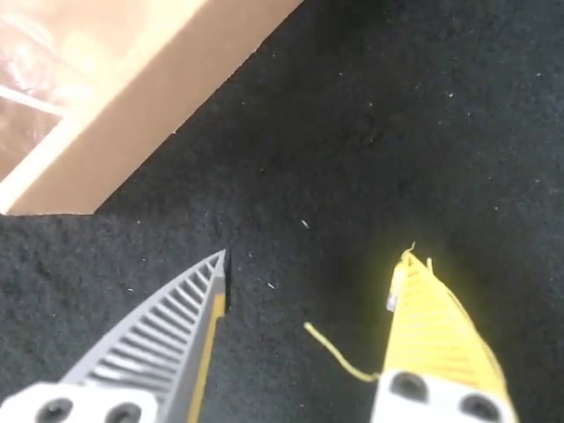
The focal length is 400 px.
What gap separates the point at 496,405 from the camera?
2.84 inches

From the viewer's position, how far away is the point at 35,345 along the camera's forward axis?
0.180 metres

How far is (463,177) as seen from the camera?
165 mm

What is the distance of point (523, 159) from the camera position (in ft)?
0.533

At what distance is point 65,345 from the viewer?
17.9 centimetres

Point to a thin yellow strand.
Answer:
(335,352)

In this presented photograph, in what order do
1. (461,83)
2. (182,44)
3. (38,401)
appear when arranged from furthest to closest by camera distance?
(461,83)
(182,44)
(38,401)

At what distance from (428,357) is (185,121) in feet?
0.453

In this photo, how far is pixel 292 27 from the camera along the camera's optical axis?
17.9 cm

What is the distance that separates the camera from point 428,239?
0.164 meters

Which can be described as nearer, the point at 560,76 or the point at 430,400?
the point at 430,400

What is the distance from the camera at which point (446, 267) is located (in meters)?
0.163

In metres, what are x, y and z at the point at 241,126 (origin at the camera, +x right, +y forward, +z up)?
(-0.013, 0.178, 0.036)

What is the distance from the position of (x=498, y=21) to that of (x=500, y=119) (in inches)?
1.68

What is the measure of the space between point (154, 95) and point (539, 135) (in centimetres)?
15.2

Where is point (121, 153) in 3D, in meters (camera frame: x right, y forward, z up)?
(-0.060, 0.159, 0.021)

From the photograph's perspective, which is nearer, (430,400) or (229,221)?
(430,400)

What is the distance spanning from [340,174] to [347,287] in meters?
0.048
